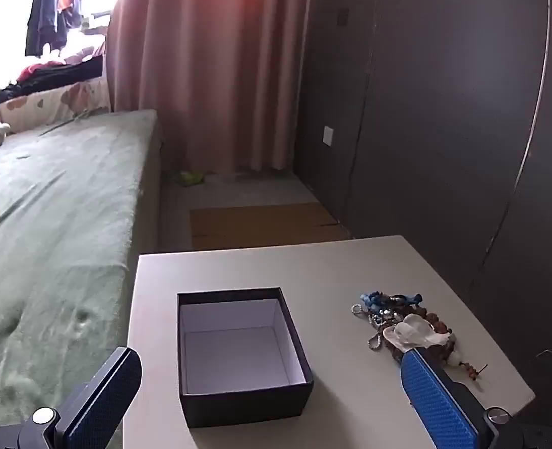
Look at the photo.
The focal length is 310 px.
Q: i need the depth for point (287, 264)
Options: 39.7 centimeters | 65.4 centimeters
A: 39.7 centimeters
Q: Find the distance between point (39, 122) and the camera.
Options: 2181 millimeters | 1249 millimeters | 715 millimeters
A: 1249 millimeters
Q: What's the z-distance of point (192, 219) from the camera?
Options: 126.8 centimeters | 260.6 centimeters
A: 126.8 centimeters
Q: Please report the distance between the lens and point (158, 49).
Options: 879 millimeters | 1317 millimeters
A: 1317 millimeters
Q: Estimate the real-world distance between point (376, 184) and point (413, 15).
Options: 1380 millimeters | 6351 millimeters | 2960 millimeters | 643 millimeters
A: 643 millimeters
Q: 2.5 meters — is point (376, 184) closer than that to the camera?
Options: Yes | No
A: Yes
